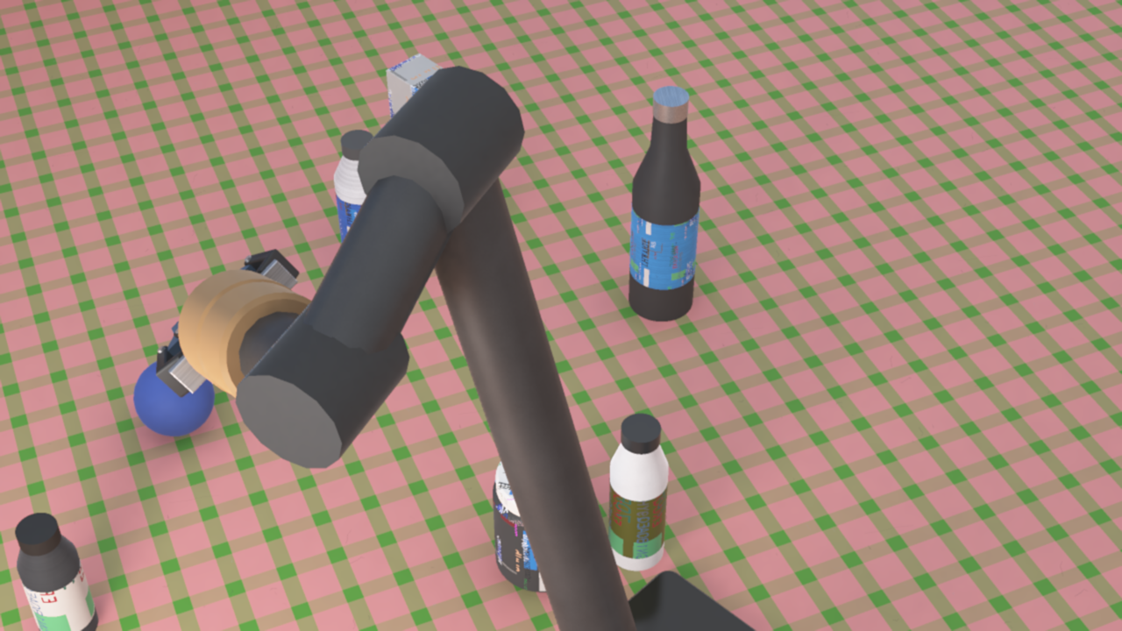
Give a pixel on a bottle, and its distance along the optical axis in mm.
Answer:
[638, 494], 1235 mm

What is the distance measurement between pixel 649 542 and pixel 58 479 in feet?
1.64

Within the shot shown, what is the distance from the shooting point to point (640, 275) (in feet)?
4.86

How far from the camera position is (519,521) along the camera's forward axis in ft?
4.02

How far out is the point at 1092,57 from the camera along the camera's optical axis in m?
1.82

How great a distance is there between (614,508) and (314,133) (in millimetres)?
646

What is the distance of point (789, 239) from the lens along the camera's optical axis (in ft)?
5.23

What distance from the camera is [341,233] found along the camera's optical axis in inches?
60.98

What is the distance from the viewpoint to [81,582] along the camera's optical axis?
1.22 metres

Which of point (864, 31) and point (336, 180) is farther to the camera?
point (864, 31)

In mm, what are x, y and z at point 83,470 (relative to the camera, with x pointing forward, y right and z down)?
(1378, -401, 130)

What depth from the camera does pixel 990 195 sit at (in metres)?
1.64

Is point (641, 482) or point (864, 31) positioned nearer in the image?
point (641, 482)

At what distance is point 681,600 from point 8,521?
1.808ft

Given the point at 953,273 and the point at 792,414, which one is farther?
the point at 953,273

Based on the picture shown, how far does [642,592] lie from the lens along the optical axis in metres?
1.27

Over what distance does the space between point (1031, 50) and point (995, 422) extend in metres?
0.59

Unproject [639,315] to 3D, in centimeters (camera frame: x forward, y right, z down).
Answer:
(151.4, 7.2, 0.0)
